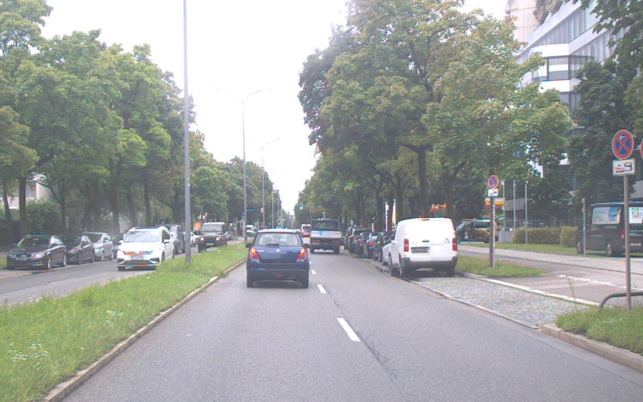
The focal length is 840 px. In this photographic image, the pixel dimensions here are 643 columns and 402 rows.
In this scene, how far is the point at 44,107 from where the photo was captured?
127 feet

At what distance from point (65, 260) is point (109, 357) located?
98.6ft

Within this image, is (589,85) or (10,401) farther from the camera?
(589,85)

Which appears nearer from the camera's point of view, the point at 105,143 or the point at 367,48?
the point at 367,48

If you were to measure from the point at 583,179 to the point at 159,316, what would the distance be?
4735 cm

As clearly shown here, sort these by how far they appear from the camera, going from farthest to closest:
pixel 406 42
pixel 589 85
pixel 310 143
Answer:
1. pixel 589 85
2. pixel 310 143
3. pixel 406 42

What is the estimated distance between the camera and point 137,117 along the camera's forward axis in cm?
5649

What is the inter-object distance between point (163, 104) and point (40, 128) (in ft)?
73.7

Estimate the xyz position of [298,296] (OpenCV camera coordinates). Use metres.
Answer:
(-0.54, 2.13, 19.61)

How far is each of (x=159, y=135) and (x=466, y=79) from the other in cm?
3353

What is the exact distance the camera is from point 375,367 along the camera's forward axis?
9402mm

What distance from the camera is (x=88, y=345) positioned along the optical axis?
8692mm

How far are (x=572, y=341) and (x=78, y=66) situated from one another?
33.3 metres

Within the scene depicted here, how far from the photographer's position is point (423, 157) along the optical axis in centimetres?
4372

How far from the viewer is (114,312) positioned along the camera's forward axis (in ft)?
36.8

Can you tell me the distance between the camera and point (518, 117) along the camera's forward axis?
29557mm

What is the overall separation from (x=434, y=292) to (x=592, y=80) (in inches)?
1525

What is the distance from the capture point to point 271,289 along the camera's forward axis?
21.6 m

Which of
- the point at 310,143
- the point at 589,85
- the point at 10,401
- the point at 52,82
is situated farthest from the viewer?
the point at 589,85

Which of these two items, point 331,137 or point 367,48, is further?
point 331,137

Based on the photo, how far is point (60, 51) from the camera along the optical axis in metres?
39.6

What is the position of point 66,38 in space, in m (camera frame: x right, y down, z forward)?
(-12.54, -7.64, 40.80)

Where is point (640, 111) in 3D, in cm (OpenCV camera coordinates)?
(465, -124, 1258)
